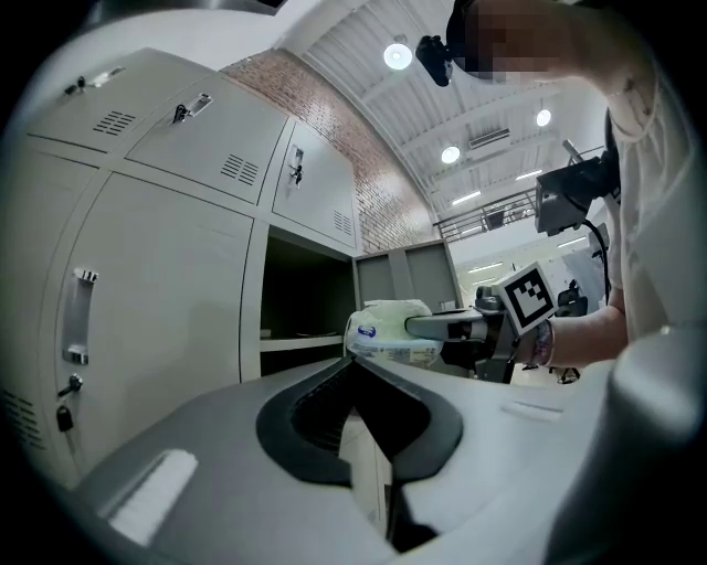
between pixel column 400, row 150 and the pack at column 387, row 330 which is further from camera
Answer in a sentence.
Measured from the camera, the farther of pixel column 400, row 150 and the pack at column 387, row 330 is pixel column 400, row 150.
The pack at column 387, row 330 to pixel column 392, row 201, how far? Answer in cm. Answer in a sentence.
From the pack at column 387, row 330 to pixel column 392, row 201 it is 234.2 cm.
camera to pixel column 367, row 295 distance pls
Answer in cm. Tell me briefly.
Pixel column 367, row 295 is at a depth of 44.1 cm.
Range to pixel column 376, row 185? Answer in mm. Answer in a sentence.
The distance from the camera to pixel column 376, row 185 is 1891 mm.
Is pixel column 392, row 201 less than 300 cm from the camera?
yes
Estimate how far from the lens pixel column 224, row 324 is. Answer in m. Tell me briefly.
Pixel column 224, row 324 is at a depth of 0.193 m.
